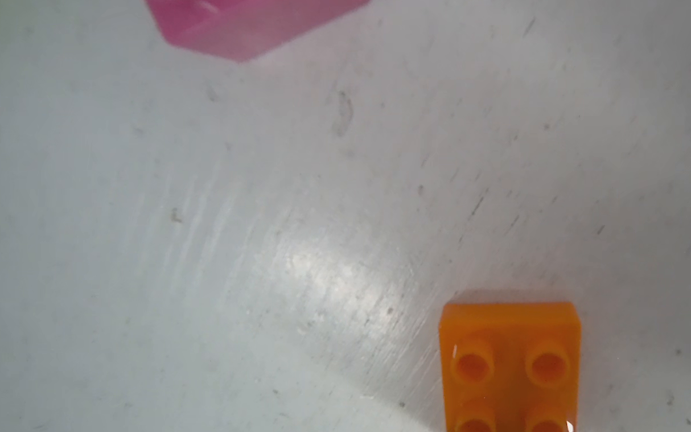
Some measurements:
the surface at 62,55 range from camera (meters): 0.098
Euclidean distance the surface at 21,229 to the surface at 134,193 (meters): 0.032
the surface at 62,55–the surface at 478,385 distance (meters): 0.109
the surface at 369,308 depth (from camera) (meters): 0.094
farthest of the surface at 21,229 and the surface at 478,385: surface at 21,229
